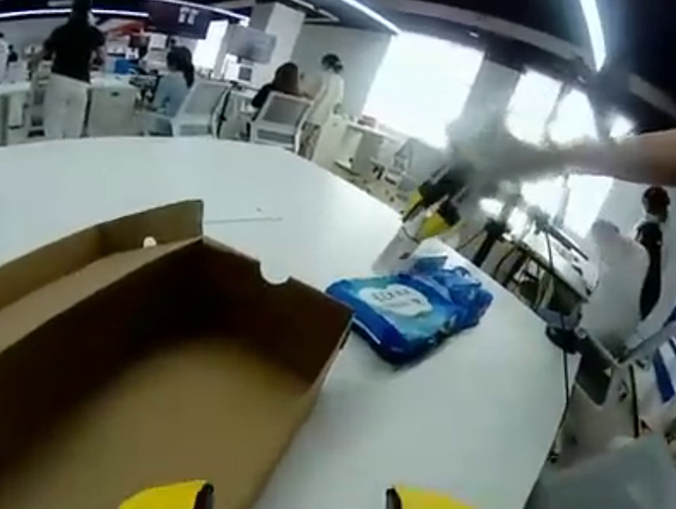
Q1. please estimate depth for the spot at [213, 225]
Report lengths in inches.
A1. I'd estimate 21.0in.

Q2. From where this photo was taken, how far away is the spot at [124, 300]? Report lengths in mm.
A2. Its depth is about 227mm.

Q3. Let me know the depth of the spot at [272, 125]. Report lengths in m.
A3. 2.915m from the camera.

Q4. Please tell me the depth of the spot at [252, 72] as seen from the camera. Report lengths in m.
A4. Looks like 3.346m.

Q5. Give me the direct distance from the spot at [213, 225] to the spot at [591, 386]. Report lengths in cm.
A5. It comes to 169.2cm.

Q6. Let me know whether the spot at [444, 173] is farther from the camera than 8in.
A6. Yes

